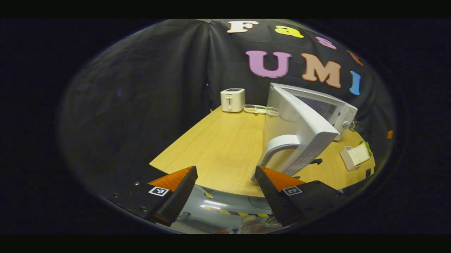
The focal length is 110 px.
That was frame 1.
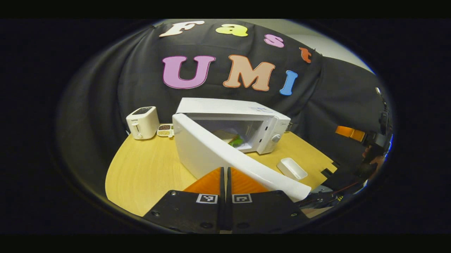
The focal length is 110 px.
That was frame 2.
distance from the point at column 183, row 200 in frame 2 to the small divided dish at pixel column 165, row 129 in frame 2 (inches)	24
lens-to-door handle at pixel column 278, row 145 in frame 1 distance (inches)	5
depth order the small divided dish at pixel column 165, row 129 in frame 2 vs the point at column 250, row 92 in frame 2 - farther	point at column 250, row 92 in frame 2
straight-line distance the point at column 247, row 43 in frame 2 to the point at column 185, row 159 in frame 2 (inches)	31
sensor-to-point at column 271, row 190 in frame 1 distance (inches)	3
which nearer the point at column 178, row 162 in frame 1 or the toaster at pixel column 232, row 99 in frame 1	point at column 178, row 162 in frame 1
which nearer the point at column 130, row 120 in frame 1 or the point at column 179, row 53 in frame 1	point at column 130, row 120 in frame 1
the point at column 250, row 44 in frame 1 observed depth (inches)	22
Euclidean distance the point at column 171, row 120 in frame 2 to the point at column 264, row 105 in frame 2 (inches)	26
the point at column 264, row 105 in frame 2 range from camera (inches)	31
